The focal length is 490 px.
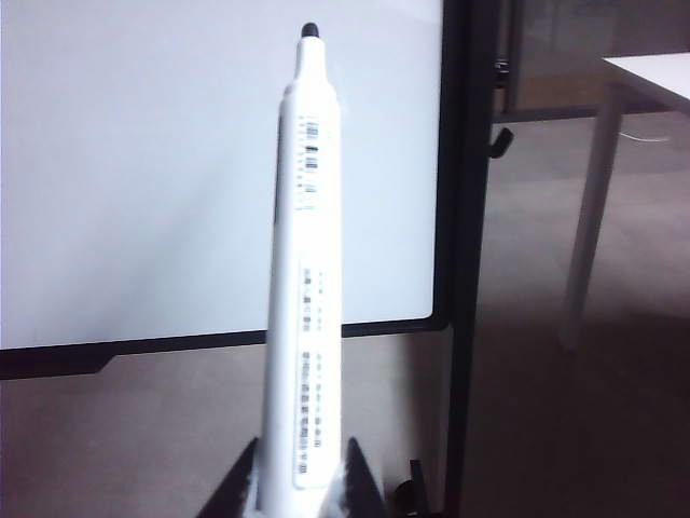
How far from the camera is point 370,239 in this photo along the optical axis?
422 millimetres

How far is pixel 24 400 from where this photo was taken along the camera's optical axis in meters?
1.357

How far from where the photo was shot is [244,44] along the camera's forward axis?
336 mm

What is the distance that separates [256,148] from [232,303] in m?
0.151

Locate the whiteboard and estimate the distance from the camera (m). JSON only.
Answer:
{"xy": [141, 162], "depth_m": 0.375}

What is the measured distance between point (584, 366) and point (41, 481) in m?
1.372

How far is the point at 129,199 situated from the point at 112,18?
5.14 inches

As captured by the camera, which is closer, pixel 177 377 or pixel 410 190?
pixel 410 190

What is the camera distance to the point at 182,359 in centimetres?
146.1

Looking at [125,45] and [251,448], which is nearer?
[251,448]

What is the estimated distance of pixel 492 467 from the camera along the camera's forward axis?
1.076 meters

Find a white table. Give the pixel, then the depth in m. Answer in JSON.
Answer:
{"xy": [647, 70], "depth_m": 0.914}

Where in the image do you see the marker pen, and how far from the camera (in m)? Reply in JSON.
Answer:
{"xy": [307, 271], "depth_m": 0.092}

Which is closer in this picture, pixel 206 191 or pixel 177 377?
pixel 206 191

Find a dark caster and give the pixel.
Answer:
(410,491)

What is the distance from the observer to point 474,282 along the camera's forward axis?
435mm

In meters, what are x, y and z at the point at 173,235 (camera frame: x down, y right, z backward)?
(-0.018, -0.148, -0.409)

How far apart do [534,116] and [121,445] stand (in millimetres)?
2895

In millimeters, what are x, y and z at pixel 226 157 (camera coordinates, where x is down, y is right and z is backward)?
(-77, -95, -377)

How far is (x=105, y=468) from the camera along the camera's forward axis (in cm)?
115.6

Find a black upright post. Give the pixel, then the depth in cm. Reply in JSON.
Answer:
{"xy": [469, 216], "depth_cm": 40.0}

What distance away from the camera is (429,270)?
0.443 m
